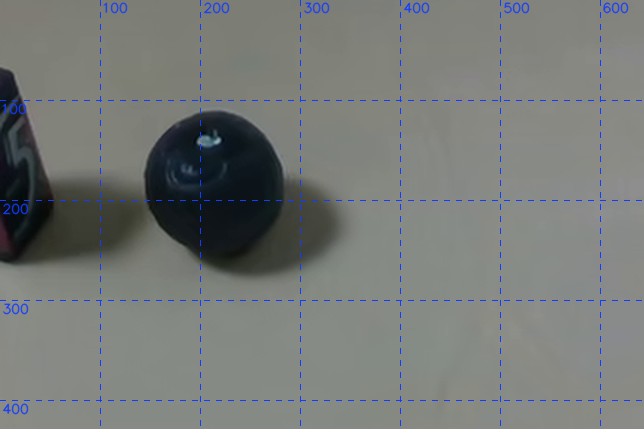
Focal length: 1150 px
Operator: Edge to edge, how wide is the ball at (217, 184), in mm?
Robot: My estimate is 60 millimeters.
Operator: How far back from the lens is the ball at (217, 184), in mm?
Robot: Roughly 466 millimeters from the viewpoint.
